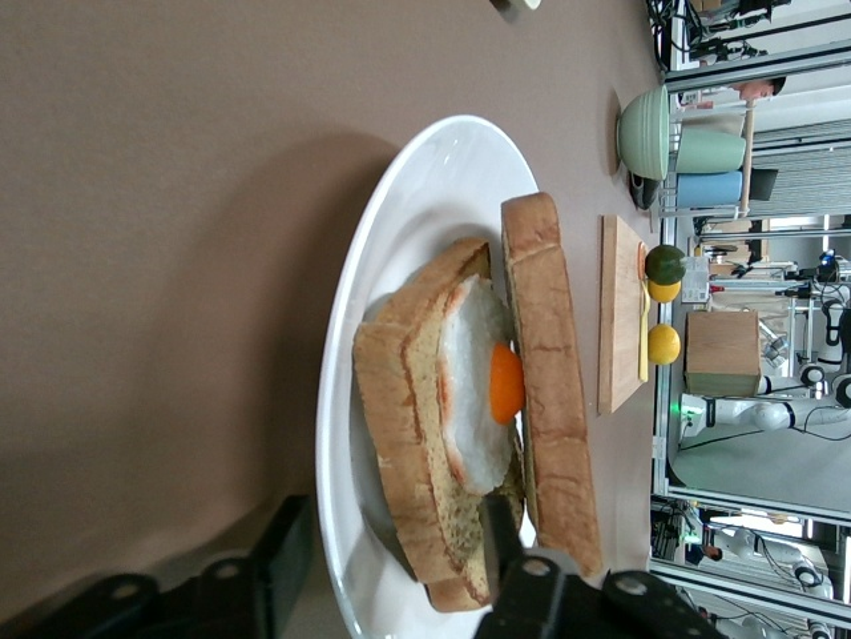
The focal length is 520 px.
Is the plate at (444, 187) supposed to come closer to the camera or go farther from the camera to get to the green bowl at (645, 119)?
Answer: farther
Hey, quick question: would the green bowl at (645, 119) be narrow enough for the gripper if the fingers open to 10 cm?
Answer: yes
To end up at the green bowl at (645, 119), should the fried egg be nudged left or right?
Answer: right
How far should the fried egg at (480, 372) move left/right, up/down and forward/back, in the camera's frame, to reach where the cutting board at (621, 293) is?
Answer: right: 22.3 cm / up: 5.9 cm / forward: 45.1 cm
Moving the cutting board at (621, 293) toward the plate at (444, 187): is that a move to the left or to the right in this view?
Answer: left
In the image, should the fried egg move up or down to reach the green bowl at (645, 119)?
Answer: up
